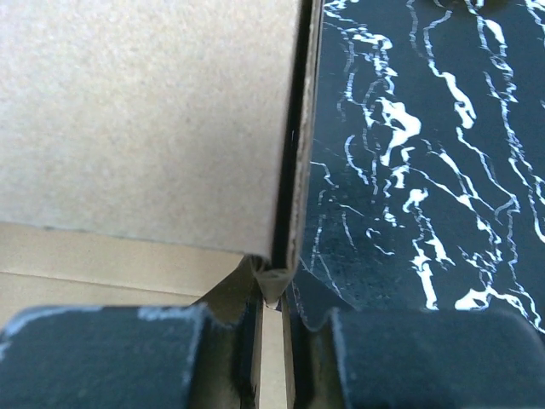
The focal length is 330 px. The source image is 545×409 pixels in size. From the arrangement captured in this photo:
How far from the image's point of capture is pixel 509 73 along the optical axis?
0.884 ft

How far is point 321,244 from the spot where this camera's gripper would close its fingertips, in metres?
0.08

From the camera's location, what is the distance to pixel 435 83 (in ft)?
0.87

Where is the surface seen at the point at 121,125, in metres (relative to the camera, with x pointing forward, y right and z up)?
(0.068, -0.032, 0.017)

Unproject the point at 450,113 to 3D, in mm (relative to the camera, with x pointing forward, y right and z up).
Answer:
(257, 136, 73)

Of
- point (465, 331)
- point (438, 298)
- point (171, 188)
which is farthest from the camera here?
point (438, 298)

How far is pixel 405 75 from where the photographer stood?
0.880 feet

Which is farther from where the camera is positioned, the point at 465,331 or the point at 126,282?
the point at 126,282

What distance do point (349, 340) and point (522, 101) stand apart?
12.24 inches

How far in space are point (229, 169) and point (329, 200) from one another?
0.17 m

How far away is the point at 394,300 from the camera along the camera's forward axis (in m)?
0.21

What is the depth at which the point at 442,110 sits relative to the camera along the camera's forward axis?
25.8cm

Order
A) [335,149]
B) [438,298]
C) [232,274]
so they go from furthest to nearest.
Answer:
[335,149]
[438,298]
[232,274]

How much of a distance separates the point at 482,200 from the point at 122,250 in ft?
0.82

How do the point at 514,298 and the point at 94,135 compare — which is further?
the point at 514,298

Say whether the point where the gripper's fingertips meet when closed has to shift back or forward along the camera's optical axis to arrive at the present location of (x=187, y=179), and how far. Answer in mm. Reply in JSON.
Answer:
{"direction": "back", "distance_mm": 83}

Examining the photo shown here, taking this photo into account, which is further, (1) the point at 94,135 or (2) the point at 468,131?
(2) the point at 468,131

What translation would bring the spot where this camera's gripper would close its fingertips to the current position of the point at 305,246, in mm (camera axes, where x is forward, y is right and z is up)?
(74, 21, -6)

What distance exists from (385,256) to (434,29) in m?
0.21

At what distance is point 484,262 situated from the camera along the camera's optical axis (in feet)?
0.72

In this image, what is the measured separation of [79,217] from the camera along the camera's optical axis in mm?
63

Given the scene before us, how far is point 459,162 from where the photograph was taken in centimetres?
24.4

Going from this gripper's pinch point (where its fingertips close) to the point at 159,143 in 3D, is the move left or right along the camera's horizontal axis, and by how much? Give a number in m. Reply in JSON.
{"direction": "left", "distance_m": 0.022}

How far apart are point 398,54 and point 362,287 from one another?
19.4 centimetres

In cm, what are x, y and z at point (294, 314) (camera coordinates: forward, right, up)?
(7.5, 0.4, -2.4)

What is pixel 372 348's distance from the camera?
0.102 ft

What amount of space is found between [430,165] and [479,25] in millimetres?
147
